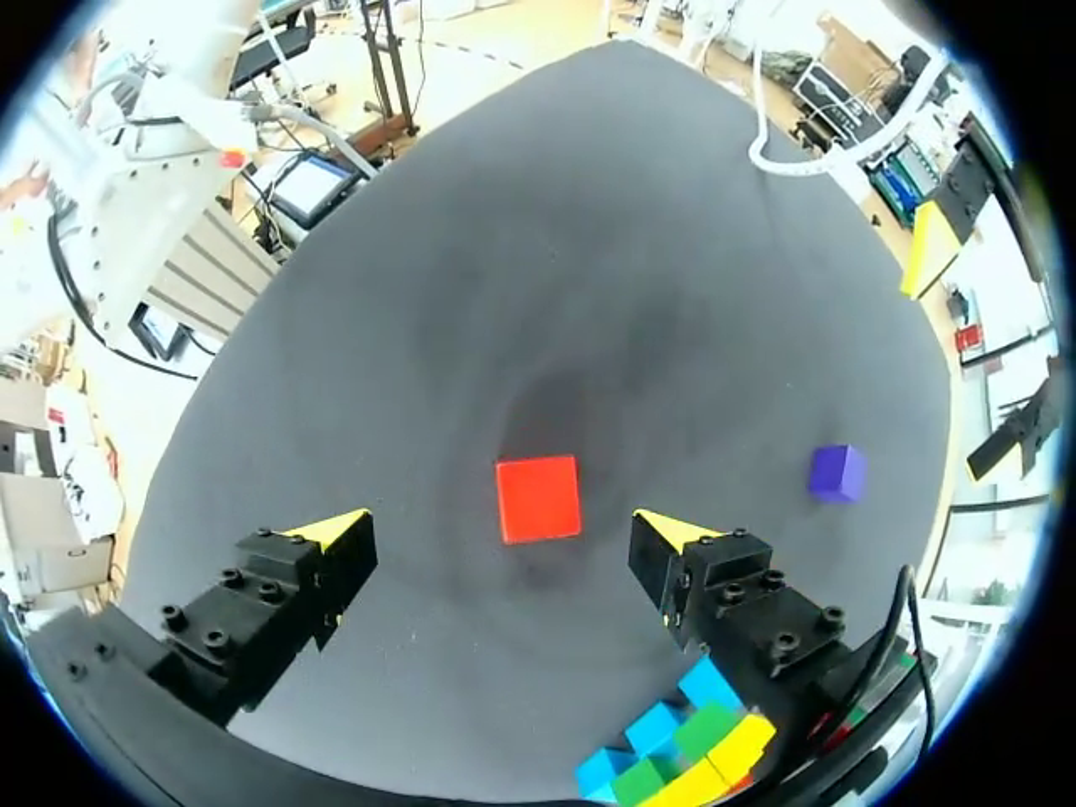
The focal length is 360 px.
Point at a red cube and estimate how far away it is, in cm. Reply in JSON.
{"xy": [538, 498], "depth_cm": 12.6}
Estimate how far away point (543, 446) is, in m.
0.159
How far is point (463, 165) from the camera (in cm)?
18.6
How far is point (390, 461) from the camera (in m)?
0.154
